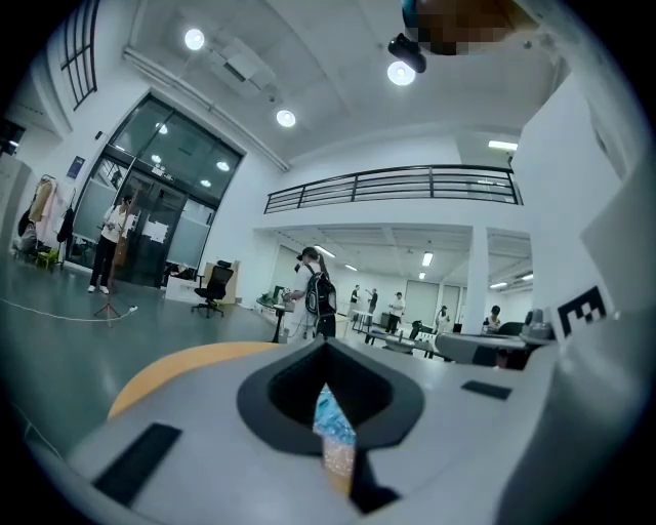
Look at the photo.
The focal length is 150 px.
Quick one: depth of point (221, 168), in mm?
3590 millimeters

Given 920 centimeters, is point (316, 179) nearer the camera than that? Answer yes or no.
yes

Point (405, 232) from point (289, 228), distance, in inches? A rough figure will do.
105 inches

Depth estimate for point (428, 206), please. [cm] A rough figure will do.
208 centimeters

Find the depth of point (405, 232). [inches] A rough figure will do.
120 inches

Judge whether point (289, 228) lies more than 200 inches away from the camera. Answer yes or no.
no

